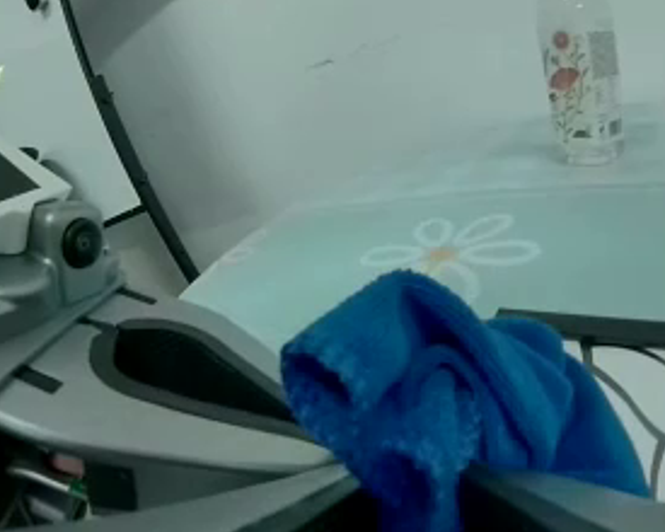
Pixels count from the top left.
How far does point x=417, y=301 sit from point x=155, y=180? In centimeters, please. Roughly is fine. approx 139 cm
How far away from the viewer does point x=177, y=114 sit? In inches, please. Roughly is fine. It's about 43 in away.
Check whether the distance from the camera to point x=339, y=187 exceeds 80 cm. no
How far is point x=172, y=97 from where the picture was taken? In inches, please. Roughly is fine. Somewhere near 42 in.
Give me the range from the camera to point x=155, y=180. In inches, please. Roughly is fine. Roughly 51 in from the viewpoint.
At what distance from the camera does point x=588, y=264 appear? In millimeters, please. 202 mm.
